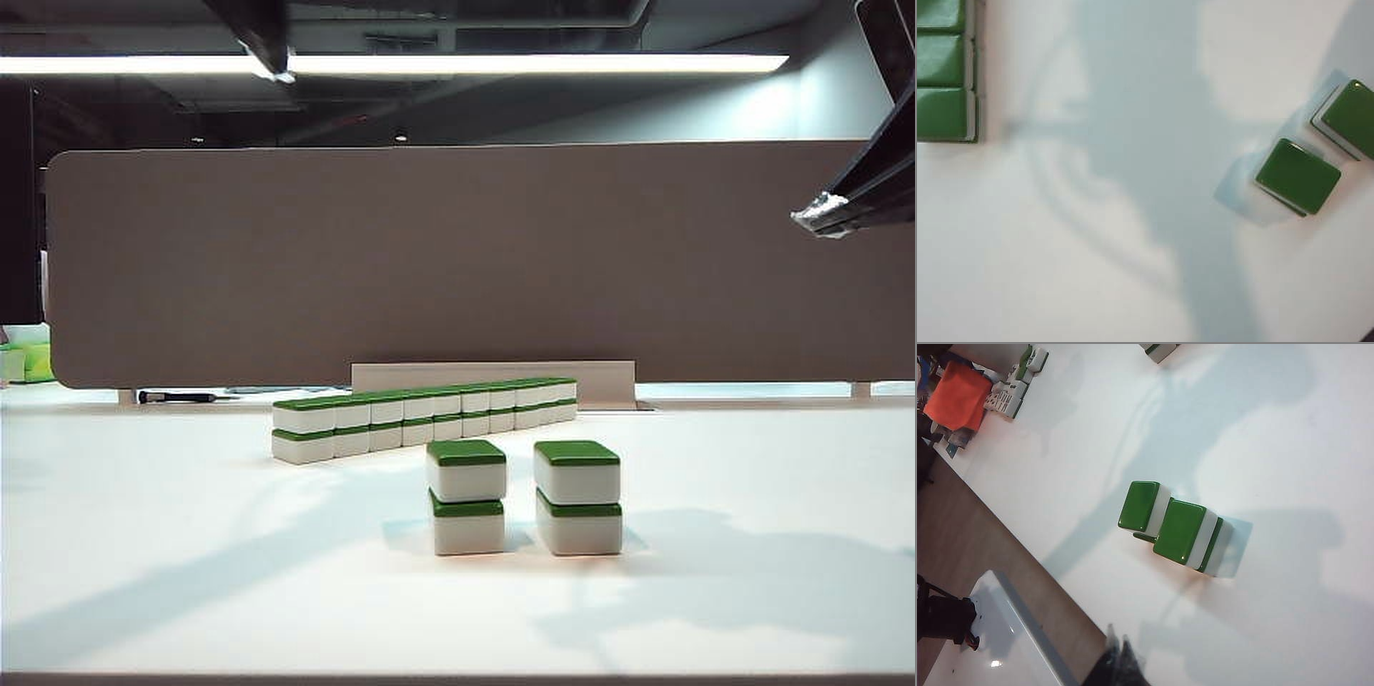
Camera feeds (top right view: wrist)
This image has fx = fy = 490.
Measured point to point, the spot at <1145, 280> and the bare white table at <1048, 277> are 70 millimetres apart.
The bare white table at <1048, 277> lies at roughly 352 millimetres from the camera.
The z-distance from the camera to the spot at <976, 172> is 350 millimetres.
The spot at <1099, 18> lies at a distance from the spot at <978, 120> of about 111 millimetres.
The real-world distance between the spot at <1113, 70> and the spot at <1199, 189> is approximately 104 millimetres.
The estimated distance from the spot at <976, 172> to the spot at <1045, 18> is 120 millimetres.
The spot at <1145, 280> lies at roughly 353 millimetres from the camera.
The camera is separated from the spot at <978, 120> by 331 millimetres.
